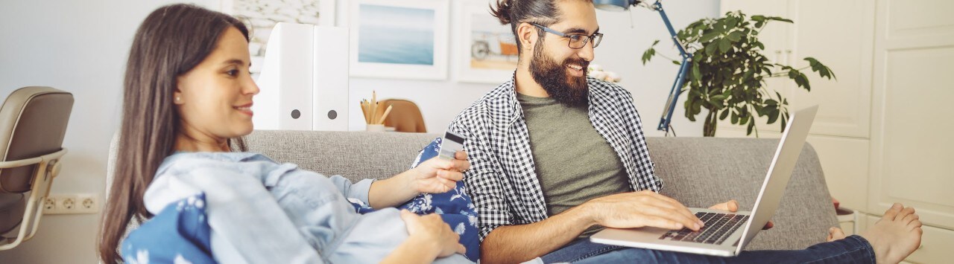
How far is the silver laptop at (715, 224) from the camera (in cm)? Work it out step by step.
Edge pixels: (593, 241), (817, 105)
Actual size across the view ≈ 45.9 cm
Apparent size = √((817 − 593)² + (241 − 105)²) = 262 px
Focal length ≈ 700 px
Depth = focal length × actual size / apparent size = 700 × 45.9 / 262 = 122.6 cm
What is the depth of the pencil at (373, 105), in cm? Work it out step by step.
Edge pixels: (374, 90), (373, 124)
Actual size across the view ≈ 12.2 cm
Apparent size = √((374 − 373)² + (124 − 90)²) = 34 px
Depth = focal length × actual size / apparent size = 700 × 12.2 / 34 = 251.2 cm
